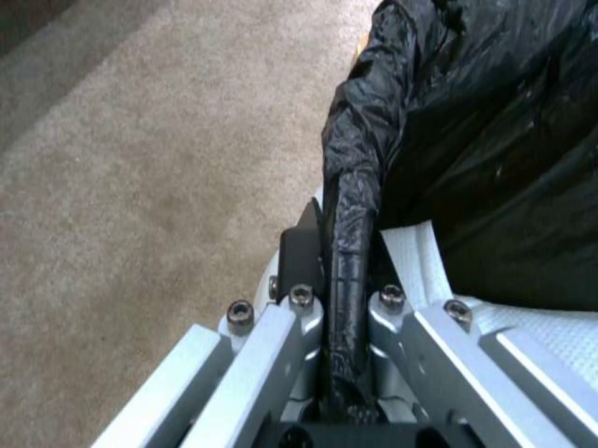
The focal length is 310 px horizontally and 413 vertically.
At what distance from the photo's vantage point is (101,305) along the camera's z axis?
0.373 metres

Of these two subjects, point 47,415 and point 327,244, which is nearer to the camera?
point 327,244

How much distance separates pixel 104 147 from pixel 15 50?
216 millimetres

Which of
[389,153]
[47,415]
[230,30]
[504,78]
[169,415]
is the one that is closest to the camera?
[169,415]

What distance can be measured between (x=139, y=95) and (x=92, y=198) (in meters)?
0.156

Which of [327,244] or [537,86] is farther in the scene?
[537,86]

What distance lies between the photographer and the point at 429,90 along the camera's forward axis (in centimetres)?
15.1

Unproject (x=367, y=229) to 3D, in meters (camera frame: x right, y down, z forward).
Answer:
(0.023, 0.001, 0.102)

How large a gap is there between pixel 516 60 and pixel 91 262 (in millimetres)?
456

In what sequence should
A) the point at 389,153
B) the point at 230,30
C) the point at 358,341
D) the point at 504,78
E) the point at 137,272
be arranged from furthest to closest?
1. the point at 230,30
2. the point at 137,272
3. the point at 504,78
4. the point at 389,153
5. the point at 358,341

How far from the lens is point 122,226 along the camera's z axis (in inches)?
16.32

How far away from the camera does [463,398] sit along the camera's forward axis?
0.221 feet

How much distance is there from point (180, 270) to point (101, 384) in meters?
0.128

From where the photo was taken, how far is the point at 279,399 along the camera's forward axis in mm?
78

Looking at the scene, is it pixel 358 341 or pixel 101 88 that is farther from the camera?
pixel 101 88

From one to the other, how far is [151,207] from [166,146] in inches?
3.31

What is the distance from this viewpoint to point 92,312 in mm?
368

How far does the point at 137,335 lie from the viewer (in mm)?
368

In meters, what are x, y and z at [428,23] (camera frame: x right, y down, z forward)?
(0.059, -0.069, 0.139)

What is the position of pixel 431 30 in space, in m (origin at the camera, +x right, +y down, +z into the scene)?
(0.062, -0.067, 0.141)

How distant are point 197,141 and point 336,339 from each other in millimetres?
449

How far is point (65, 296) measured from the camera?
37.1 cm

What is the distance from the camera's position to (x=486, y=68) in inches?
6.08
